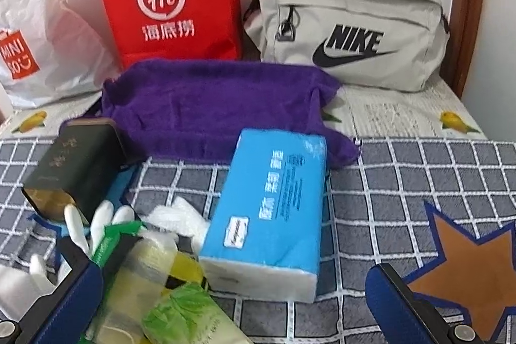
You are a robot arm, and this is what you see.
how far is it the pale green tissue pack at (200, 340) to the purple towel at (174, 109)
(Unit: centimeters) 34.2 cm.
Width across the blue tissue pack at (262, 244), please. (Unit: centimeters) 8.4 cm.
I want the one farther from the camera, the purple towel at (174, 109) or the pale green tissue pack at (200, 340). The purple towel.
